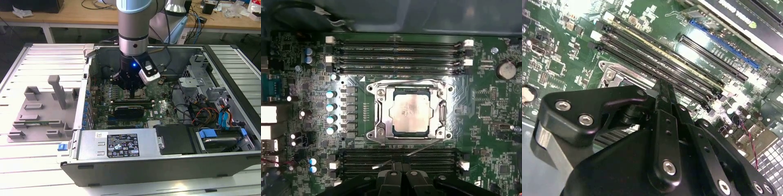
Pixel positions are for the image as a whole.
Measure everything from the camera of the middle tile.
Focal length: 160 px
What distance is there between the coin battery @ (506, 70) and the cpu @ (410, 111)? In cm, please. 12.3cm
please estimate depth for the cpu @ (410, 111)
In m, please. 0.185m
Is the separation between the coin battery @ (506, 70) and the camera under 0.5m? Yes
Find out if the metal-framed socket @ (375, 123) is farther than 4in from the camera Yes
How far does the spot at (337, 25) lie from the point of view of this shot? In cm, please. 16.6cm
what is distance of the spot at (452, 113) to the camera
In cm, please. 19.6cm
